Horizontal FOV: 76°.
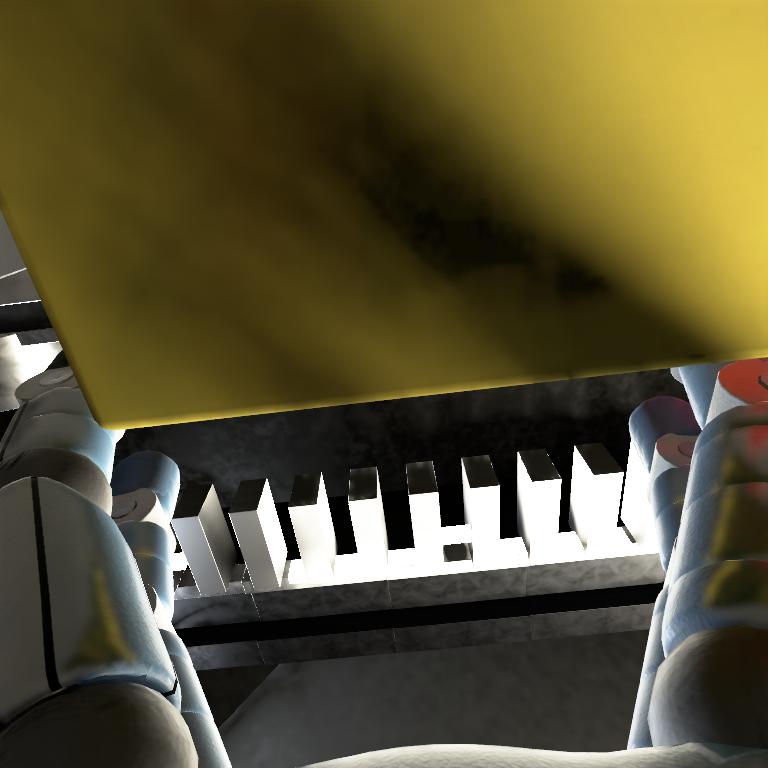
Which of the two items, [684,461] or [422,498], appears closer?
[684,461]

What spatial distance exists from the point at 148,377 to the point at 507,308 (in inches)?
1.54

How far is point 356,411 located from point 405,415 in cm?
21.8

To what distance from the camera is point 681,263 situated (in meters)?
0.049

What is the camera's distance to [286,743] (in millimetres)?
2058

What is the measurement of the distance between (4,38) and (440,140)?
0.036m

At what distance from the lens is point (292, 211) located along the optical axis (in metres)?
0.046

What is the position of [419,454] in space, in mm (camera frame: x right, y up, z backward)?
(165, -327, -2269)

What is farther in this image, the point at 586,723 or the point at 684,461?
the point at 586,723

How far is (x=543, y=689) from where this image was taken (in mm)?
2131

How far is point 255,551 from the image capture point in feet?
5.193

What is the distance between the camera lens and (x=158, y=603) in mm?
96

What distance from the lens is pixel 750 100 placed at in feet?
0.140

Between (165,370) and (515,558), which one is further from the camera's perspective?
(515,558)

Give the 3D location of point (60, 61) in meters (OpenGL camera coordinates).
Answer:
(-0.027, 0.026, -0.040)

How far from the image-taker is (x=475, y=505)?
1.512 m

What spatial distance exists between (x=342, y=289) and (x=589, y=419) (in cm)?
235.1

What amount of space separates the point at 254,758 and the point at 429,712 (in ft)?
2.449

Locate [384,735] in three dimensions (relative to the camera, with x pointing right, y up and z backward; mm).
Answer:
(2, -1465, -2041)

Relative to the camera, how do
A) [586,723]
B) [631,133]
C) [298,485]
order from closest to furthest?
[631,133] → [298,485] → [586,723]

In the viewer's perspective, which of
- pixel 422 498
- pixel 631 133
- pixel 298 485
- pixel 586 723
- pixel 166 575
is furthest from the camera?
pixel 586 723

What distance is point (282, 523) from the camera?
2029 mm

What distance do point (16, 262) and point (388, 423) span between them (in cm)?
196.9
